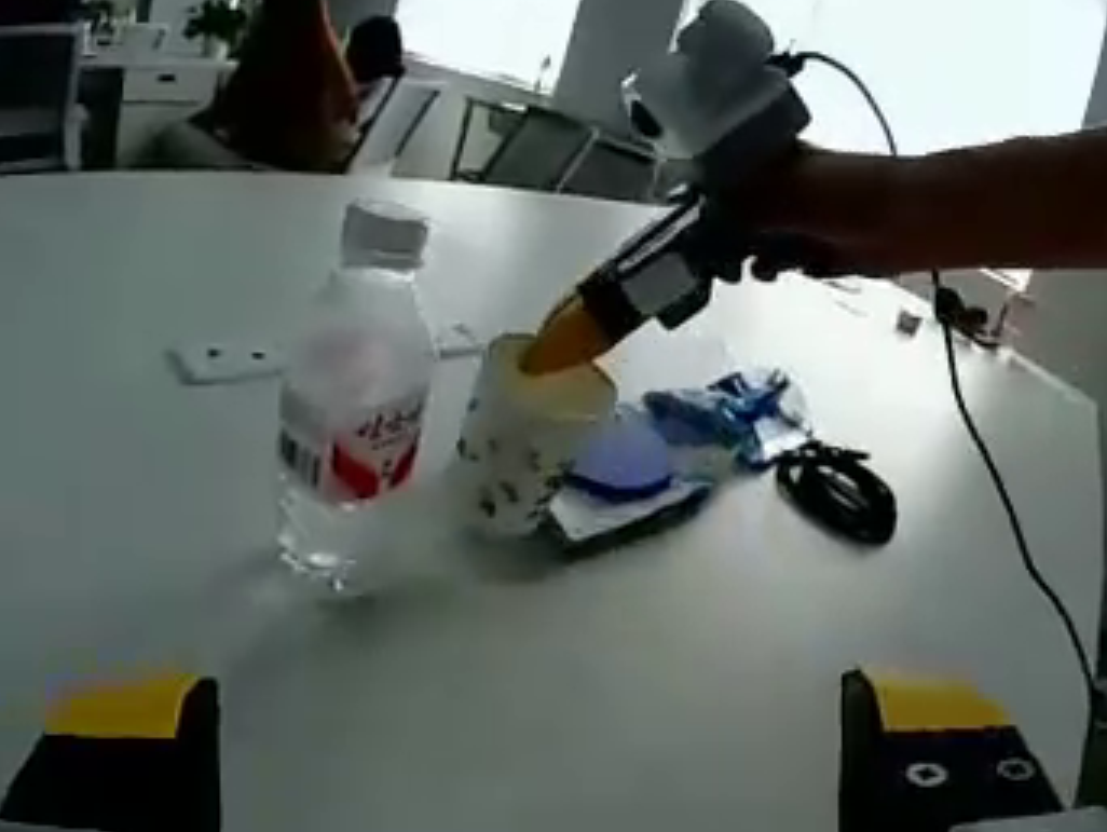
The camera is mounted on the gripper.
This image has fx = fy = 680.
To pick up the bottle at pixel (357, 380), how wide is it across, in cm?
5.8cm
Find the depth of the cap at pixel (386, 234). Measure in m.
0.241m
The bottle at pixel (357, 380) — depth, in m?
0.252m
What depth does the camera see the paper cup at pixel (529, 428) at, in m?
0.304m
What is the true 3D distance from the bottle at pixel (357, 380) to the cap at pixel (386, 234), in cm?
5.6cm
